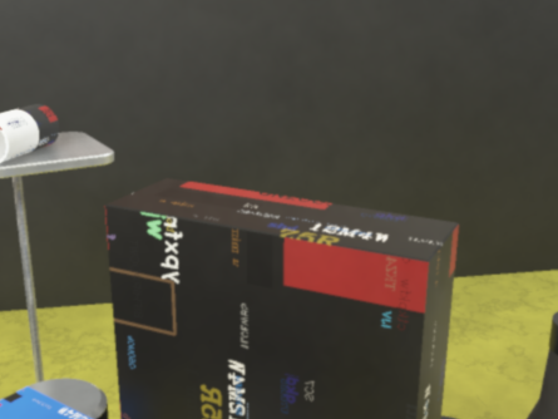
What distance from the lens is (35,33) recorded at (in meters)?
0.860

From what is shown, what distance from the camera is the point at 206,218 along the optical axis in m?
0.366

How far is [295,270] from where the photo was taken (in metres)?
0.348

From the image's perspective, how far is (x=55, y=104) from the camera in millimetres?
887

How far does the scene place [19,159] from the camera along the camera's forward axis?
58.2cm

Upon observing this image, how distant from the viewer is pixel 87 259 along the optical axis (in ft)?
3.115

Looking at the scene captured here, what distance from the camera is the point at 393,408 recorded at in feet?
1.136

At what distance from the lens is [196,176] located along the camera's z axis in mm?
941

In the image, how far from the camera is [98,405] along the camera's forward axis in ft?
1.827
